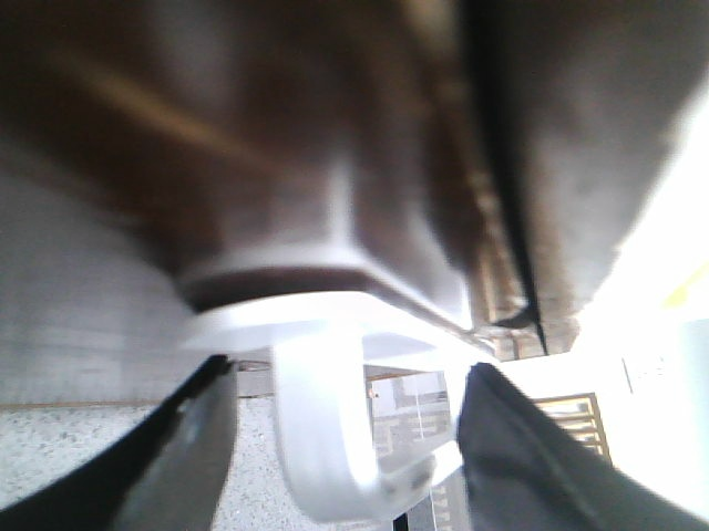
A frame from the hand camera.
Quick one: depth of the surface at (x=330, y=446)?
The camera is 0.09 meters from the surface at (x=330, y=446).
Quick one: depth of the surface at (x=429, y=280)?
The camera is 0.10 meters from the surface at (x=429, y=280).
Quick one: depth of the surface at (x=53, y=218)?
The camera is 0.06 meters from the surface at (x=53, y=218).
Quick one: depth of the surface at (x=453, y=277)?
The camera is 0.10 meters from the surface at (x=453, y=277).
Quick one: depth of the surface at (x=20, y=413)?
The camera is 0.22 meters from the surface at (x=20, y=413).
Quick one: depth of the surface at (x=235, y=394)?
The camera is 0.10 meters from the surface at (x=235, y=394).
